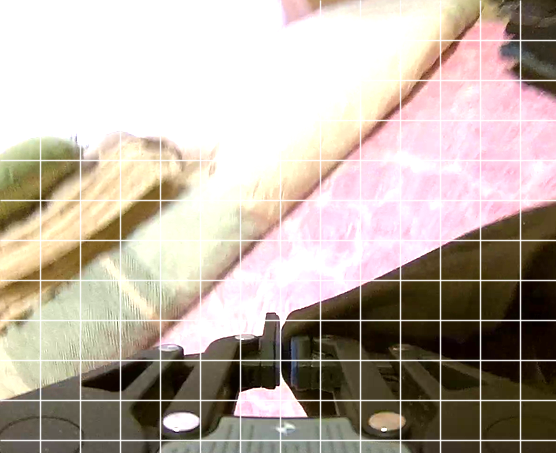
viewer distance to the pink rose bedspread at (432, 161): 645 mm
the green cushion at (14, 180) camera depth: 598 mm
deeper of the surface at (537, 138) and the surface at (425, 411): the surface at (537, 138)
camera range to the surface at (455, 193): 569 mm
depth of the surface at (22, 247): 592 mm
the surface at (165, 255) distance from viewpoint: 637 mm
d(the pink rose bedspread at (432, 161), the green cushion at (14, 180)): 861 mm
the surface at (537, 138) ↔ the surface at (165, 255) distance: 770 mm
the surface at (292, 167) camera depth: 696 mm
